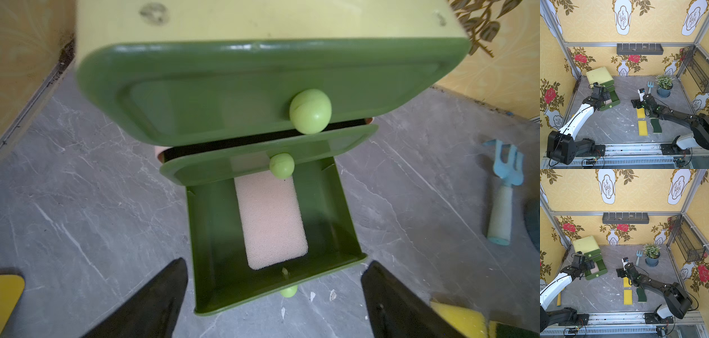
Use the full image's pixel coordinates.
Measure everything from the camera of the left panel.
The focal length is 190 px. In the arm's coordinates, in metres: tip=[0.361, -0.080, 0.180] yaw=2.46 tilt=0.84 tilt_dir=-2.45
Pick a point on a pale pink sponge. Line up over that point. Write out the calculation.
Pale pink sponge: pixel (270, 219)
Going straight down, the gripper lands at: (248, 253)
Offset right in the picture ≈ 0.024 m
Offset up in the picture ≈ 0.034 m
Picture right, in the arm's axes = (cos(yaw), sin(yaw)) = (cos(2.46), sin(2.46)) = (-0.777, 0.630)
Picture up, in the arm's axes = (-sin(yaw), cos(yaw)) = (-0.630, -0.777)
Move = offset right · picture right + offset up · picture up = 0.024 · (-0.777, 0.630) + 0.034 · (-0.630, -0.777) = (-0.040, -0.011) m
Goal = tip + move = (0.361, -0.080) + (-0.040, -0.011) = (0.321, -0.091) m
Distance to move = √((-0.040)² + (-0.011)²) = 0.041 m
Already lined up (within 0.02 m)? 0.041 ≥ 0.02, so no
